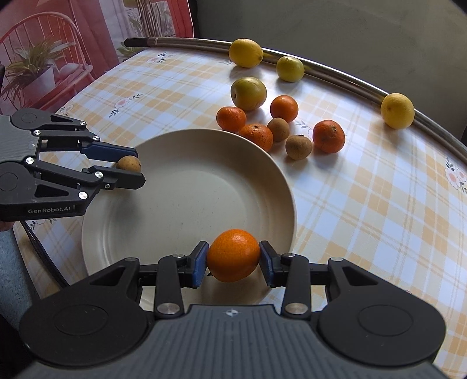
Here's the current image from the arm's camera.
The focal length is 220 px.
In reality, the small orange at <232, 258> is 3.4 cm wide.
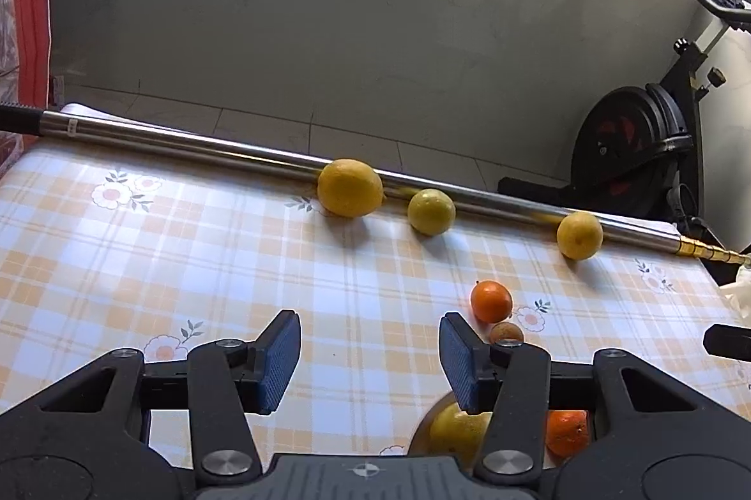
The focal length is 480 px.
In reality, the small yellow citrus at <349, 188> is 6.1 cm wide.
